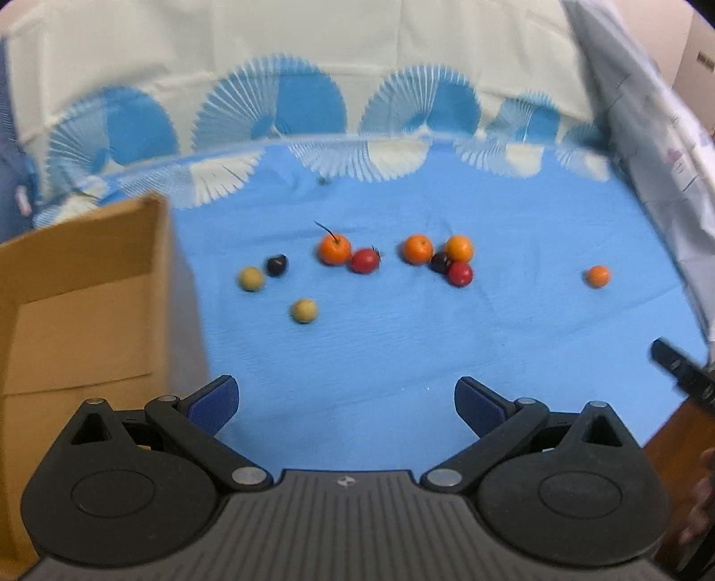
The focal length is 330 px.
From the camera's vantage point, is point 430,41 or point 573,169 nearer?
point 430,41

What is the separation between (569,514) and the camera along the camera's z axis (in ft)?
0.13

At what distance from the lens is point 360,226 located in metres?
0.44

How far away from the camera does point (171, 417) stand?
0.08 m

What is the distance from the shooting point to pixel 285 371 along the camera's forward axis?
31.8 centimetres

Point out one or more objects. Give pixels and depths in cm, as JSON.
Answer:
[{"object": "lone orange fruit", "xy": [597, 276], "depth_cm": 40.1}, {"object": "stemmed orange fruit", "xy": [334, 249], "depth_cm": 38.3}, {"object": "cardboard box", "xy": [86, 285], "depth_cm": 31.0}]

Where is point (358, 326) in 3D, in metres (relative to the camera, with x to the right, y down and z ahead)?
(0.010, 0.030, 0.352)

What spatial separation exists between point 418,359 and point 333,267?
5.81 inches

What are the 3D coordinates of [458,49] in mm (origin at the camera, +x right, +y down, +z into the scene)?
(211, -480, 481)

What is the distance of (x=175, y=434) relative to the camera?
0.07m

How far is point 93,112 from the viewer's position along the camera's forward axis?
35.5 cm

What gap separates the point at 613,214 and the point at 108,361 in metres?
0.90

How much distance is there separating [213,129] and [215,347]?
37.6 cm

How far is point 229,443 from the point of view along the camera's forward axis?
0.892 ft

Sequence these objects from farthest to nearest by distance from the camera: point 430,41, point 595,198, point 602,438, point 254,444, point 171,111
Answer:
point 595,198
point 430,41
point 171,111
point 254,444
point 602,438

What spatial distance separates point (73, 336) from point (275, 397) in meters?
0.25

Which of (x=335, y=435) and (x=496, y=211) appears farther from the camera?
(x=496, y=211)

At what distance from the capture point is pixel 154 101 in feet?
1.31
